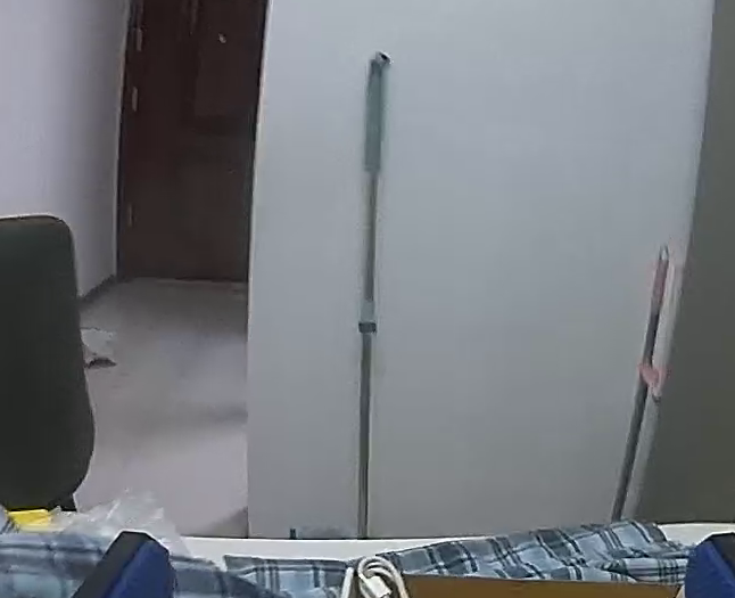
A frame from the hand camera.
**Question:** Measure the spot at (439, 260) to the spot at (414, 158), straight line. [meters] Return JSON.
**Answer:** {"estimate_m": 0.22}

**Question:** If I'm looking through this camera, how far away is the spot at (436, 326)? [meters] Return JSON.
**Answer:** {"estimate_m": 1.50}

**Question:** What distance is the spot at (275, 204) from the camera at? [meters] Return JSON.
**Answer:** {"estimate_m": 1.45}

